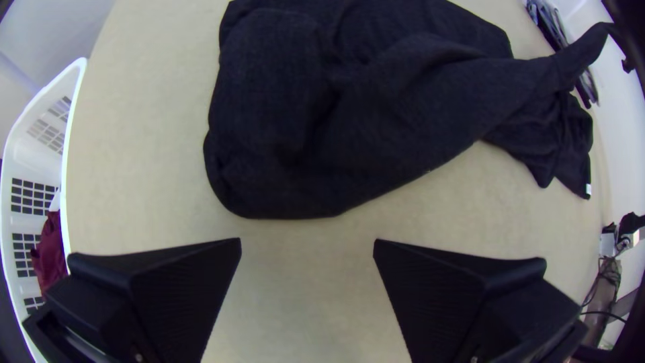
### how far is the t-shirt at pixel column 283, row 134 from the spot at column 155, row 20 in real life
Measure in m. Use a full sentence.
The t-shirt at pixel column 283, row 134 lies at a distance from the spot at column 155, row 20 of about 0.236 m.

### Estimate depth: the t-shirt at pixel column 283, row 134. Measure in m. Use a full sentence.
By my estimate, the t-shirt at pixel column 283, row 134 is 0.125 m from the camera.

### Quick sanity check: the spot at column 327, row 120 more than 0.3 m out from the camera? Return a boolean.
false

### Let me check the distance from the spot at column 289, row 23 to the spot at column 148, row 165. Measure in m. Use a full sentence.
Measured point to point, the spot at column 289, row 23 and the spot at column 148, row 165 are 0.146 m apart.

